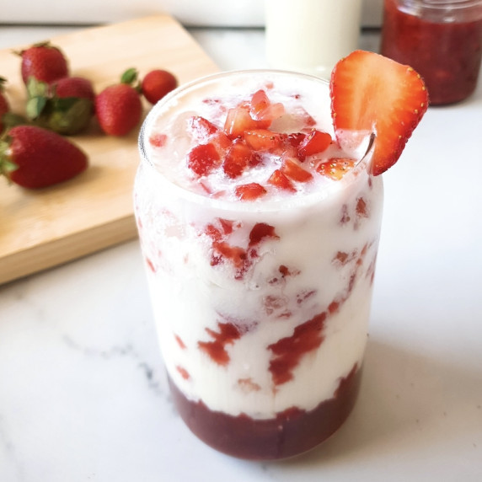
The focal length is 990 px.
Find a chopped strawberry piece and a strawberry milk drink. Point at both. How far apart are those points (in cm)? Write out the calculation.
Chopped strawberry piece: pixel (377, 102), depth ≈ 30.1 cm
Strawberry milk drink: pixel (259, 256), depth ≈ 28.5 cm
Offset across the image ≈ 5.9 cm
Depth offset = 30.1 - 28.5 = 1.6 cm
Distance = sqrt(offset across the image^2 + depth offset^2) = sqrt(5.9^2 + 1.6^2) = 6.1 cm
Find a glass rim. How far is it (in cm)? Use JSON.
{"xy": [238, 203], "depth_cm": 28.1}
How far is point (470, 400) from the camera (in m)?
0.364
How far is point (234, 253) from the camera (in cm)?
28.5
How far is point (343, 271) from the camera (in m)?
0.300
